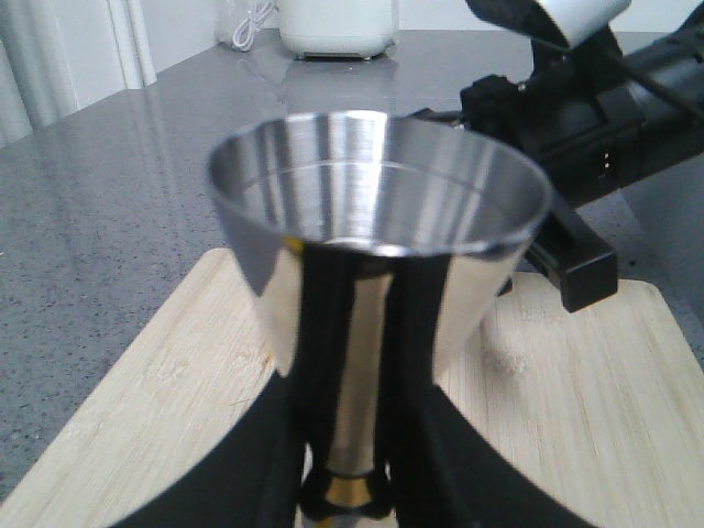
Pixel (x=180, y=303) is 2 cm above the counter.
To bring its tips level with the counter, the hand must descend 12 cm.
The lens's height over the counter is 20 cm.
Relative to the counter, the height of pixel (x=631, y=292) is 2 cm.
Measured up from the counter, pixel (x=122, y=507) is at 2 cm.
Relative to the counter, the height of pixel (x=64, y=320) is 0 cm.
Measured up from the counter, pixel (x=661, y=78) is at 15 cm.
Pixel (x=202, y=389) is 2 cm above the counter.
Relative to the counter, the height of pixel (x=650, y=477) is 2 cm.
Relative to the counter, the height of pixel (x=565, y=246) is 11 cm.
